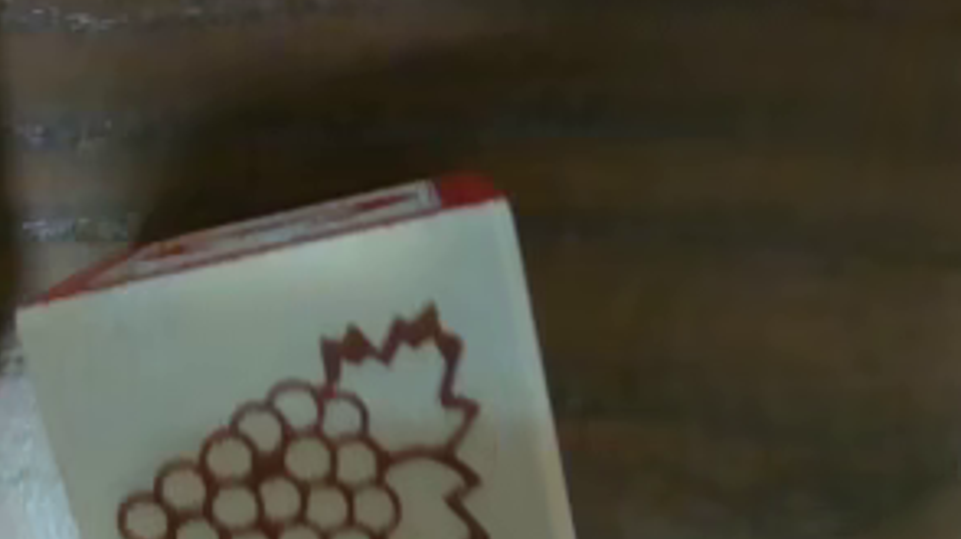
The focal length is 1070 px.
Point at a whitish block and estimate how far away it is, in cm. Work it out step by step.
Position in the image: (282, 364)
Endpoints: (76, 520), (549, 423)
Apparent size = √((549 − 76)² + (520 − 423)²) = 483 px
Real size ≈ 2.9 cm
Depth = focal length × real size / apparent size = 1070 × 2.9 / 483 = 6.4 cm
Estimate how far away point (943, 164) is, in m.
0.09
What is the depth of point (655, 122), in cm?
8.6
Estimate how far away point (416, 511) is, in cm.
6.3
